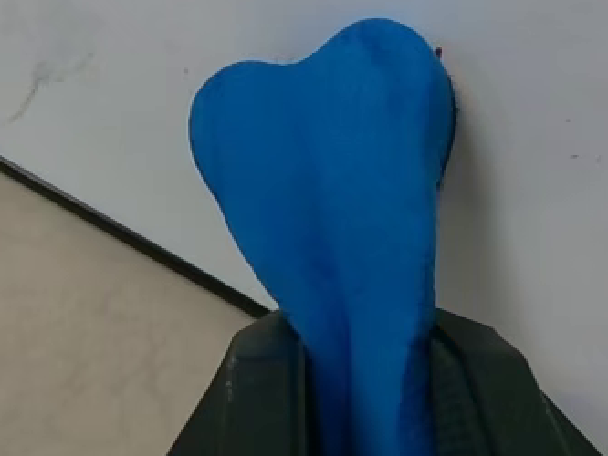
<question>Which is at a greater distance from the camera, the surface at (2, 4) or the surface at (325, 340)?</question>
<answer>surface at (2, 4)</answer>
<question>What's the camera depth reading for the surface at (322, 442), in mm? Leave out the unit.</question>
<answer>79</answer>
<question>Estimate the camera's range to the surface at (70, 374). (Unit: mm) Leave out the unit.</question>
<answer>142</answer>
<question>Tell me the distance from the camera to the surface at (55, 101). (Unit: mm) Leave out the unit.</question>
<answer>135</answer>
